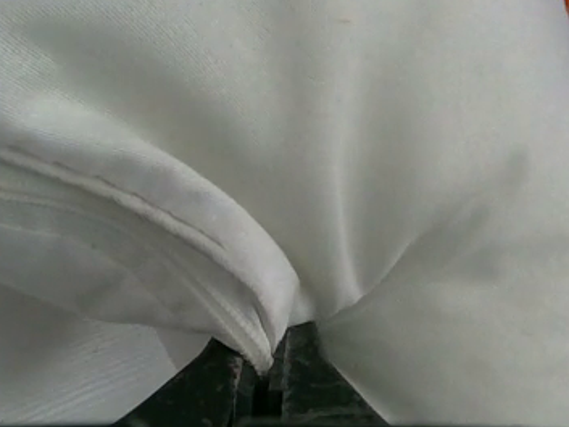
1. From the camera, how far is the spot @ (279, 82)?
About 13.2 cm.
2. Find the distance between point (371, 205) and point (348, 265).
About 1.5 cm.
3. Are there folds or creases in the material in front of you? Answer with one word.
Yes
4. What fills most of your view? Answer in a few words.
White or pale grey fabric
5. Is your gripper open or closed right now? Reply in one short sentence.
My gripper is closed, or very nearly so, at the fabric.
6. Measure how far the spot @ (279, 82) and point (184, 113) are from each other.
About 2.2 cm.
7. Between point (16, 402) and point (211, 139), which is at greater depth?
Point (16, 402).
